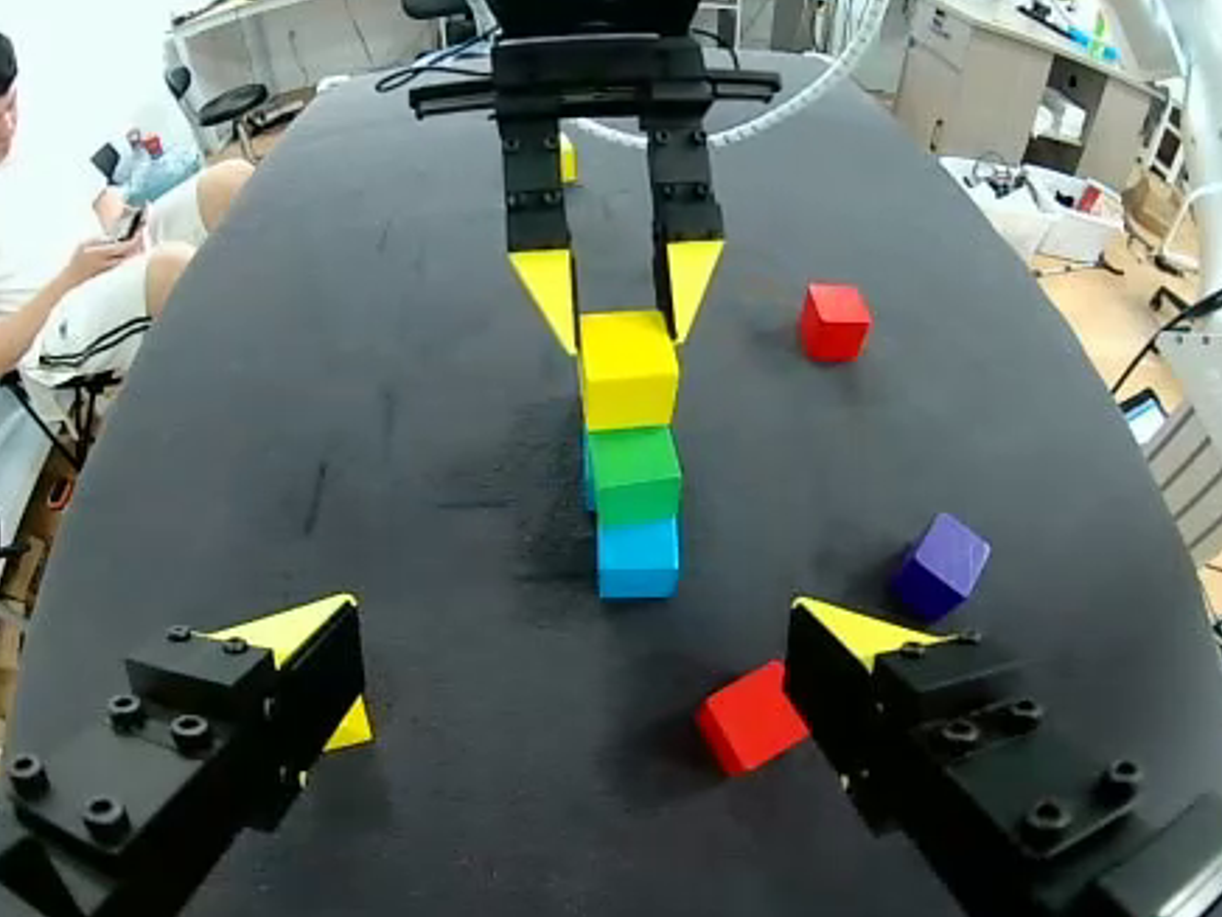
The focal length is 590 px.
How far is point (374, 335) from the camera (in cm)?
34.1
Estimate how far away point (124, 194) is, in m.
1.483
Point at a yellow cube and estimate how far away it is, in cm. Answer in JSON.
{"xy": [629, 363], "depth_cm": 19.5}
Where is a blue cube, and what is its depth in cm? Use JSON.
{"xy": [640, 553], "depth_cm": 21.1}
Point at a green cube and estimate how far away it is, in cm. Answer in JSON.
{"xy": [634, 464], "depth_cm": 20.3}
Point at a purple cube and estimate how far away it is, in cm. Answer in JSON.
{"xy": [945, 562], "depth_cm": 19.6}
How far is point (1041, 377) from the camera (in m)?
0.293
